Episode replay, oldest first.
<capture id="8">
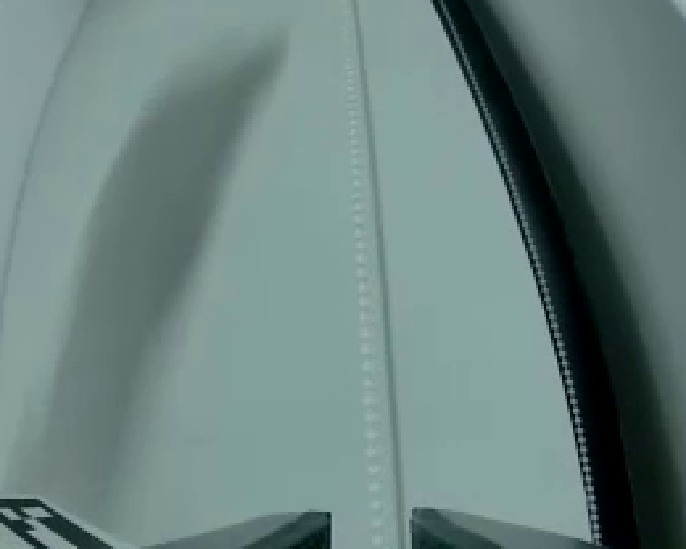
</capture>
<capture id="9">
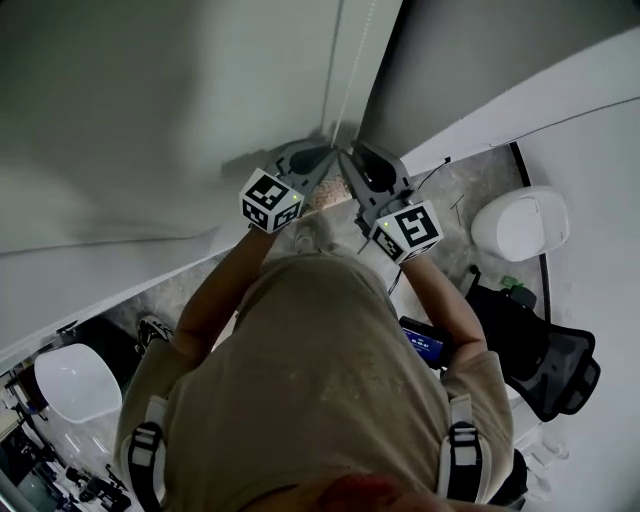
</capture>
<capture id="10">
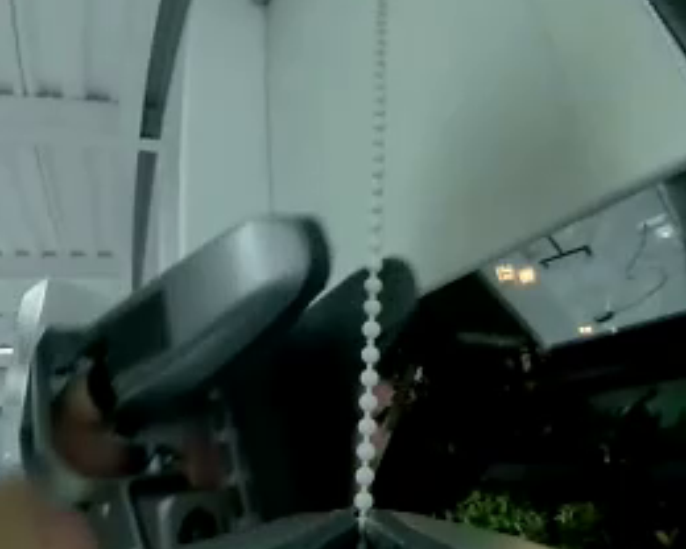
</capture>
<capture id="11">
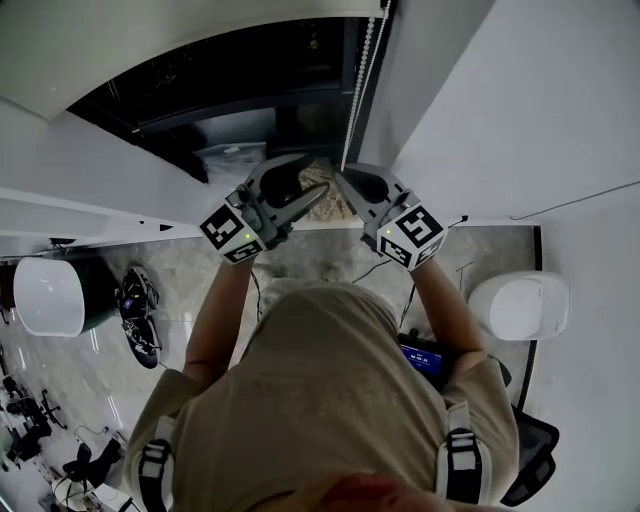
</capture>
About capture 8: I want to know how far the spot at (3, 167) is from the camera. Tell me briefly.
61.4 cm.

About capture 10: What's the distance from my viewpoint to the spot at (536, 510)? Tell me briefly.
Close to 77.6 cm.

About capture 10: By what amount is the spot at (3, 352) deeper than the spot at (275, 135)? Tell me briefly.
The gap is 347.3 cm.

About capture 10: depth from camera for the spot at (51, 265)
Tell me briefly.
Its depth is about 307.6 cm.

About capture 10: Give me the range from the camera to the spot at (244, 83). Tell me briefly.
About 99.4 cm from the camera.

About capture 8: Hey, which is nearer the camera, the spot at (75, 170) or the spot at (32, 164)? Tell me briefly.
The spot at (75, 170).

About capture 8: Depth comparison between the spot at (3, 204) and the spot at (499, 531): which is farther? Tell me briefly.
the spot at (3, 204)

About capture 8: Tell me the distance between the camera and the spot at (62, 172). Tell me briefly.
That's 56.0 cm.

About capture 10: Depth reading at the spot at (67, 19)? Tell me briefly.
The camera is 134.0 cm from the spot at (67, 19).

